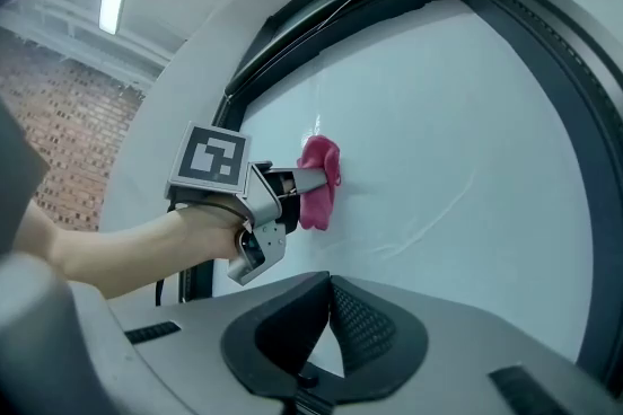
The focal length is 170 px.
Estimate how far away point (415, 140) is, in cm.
21.8
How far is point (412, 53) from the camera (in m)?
0.255
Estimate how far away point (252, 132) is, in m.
0.529
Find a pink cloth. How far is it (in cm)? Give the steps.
Location: (319, 153)
Edge pixels: (317, 135), (321, 229)
Size in the image = √((321 − 317)² + (229 − 135)²) = 94 px
Physical size ≈ 13.7 cm
Depth = focal length × physical size ÷ size in the image = 170 × 13.7 ÷ 94 = 24.8 cm
